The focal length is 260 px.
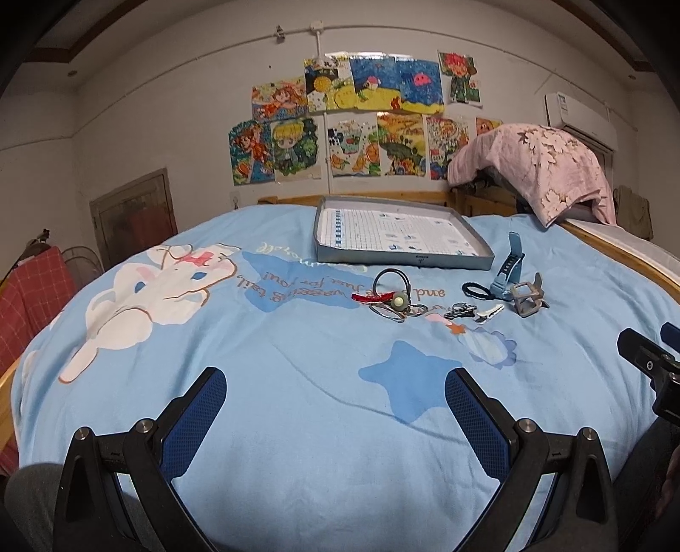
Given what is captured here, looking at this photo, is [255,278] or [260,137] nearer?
[255,278]

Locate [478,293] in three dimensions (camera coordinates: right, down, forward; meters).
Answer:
(0.212, -0.003, 0.351)

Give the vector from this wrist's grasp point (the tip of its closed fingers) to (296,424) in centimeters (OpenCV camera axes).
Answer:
(-2.9, 6.0, 4.5)

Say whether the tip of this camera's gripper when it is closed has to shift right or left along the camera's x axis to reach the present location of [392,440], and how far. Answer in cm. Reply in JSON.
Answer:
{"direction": "right", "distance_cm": 4.1}

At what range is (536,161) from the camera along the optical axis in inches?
22.18

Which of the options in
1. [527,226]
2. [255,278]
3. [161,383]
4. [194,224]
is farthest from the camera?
[194,224]

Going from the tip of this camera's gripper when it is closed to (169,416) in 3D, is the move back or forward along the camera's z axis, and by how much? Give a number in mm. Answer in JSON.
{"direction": "back", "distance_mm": 65}

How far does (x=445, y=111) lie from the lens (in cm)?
110.4

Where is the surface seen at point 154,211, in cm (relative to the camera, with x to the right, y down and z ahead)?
(-124.4, -58.0, 140.7)

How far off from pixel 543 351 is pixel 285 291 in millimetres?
330

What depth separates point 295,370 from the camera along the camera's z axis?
0.22 metres

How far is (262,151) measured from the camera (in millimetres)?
1255

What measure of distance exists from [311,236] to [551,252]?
1.767 feet

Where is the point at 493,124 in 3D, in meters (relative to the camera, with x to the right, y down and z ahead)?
(0.943, -1.031, 1.102)

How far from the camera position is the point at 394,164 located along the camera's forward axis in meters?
1.28

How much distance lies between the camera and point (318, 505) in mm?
129

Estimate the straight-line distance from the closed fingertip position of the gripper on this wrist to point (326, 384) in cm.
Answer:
8.3

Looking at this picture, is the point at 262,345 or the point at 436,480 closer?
the point at 436,480

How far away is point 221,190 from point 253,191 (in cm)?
21.4

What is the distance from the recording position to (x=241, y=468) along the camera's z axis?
0.14m

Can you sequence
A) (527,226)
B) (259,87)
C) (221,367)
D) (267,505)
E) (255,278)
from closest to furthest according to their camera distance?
(267,505) → (221,367) → (255,278) → (527,226) → (259,87)

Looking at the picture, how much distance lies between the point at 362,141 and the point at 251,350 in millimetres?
1344

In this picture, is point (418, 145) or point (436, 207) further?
point (418, 145)

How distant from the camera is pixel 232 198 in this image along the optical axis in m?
1.38

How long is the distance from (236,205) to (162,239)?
25.48 inches

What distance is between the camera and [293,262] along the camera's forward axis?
43.3 cm

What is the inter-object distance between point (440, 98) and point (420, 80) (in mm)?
154
